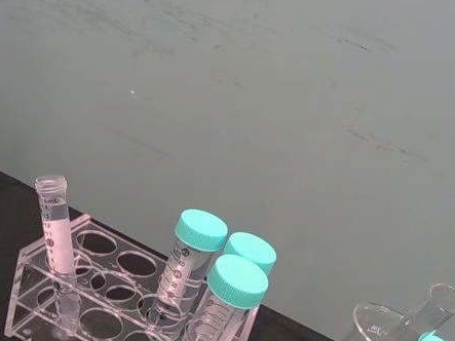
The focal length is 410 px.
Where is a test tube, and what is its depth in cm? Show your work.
Location: (49, 186)
Opposite edges: (47, 256), (72, 253)
Size in pixels = √((72 - 47)² + (256 - 253)²) = 25 px
Real size ≈ 1.6 cm
Distance = focal length · real size / size in pixels = 410 · 1.6 / 25 = 26.2 cm
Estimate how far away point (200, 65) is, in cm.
71.2
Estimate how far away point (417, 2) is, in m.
0.583
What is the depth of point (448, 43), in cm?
58.8
